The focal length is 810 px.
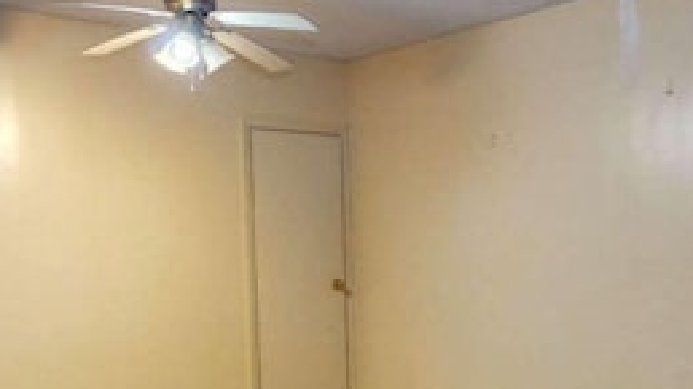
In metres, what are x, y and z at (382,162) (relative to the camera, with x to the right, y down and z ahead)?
(0.23, -0.18, 4.79)

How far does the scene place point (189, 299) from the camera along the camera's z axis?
4.42 m

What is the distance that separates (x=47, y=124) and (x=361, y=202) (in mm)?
1698

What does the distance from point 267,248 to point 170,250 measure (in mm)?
549

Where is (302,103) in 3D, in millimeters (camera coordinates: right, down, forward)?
(-223, -505, 4843)

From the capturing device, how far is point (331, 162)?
496 centimetres

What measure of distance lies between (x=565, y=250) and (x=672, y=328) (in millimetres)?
669

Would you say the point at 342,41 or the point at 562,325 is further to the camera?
the point at 342,41

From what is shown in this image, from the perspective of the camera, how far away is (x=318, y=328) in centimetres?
486

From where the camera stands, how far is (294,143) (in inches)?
190

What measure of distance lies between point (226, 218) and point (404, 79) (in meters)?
1.23

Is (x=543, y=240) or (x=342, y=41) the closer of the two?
(x=543, y=240)

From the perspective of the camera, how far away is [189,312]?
14.5 ft

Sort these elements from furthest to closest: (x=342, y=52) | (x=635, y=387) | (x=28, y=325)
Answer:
1. (x=342, y=52)
2. (x=28, y=325)
3. (x=635, y=387)

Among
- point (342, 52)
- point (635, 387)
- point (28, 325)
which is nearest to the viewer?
point (635, 387)

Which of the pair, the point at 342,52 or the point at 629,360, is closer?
the point at 629,360

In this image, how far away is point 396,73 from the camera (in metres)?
4.69

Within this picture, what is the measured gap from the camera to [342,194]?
4989mm

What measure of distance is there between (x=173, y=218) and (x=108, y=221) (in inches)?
12.5

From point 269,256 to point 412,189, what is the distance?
0.89 m

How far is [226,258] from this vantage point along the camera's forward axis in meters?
4.56

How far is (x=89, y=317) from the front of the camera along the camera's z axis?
415 cm

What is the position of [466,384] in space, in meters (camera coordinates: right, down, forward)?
(0.63, 1.01, 4.19)
